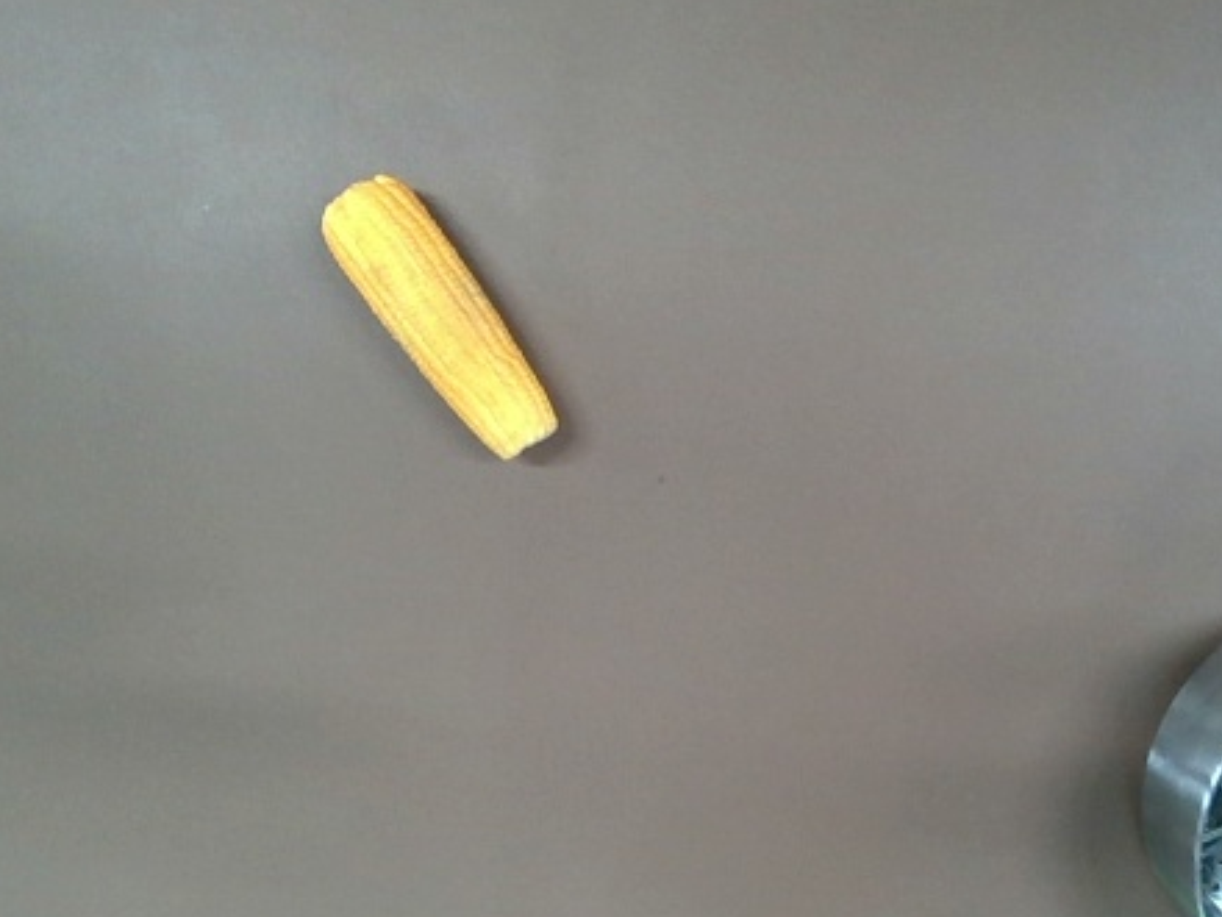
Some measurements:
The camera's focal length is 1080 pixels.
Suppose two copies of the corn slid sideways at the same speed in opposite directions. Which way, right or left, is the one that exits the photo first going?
left
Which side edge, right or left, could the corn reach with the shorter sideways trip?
left
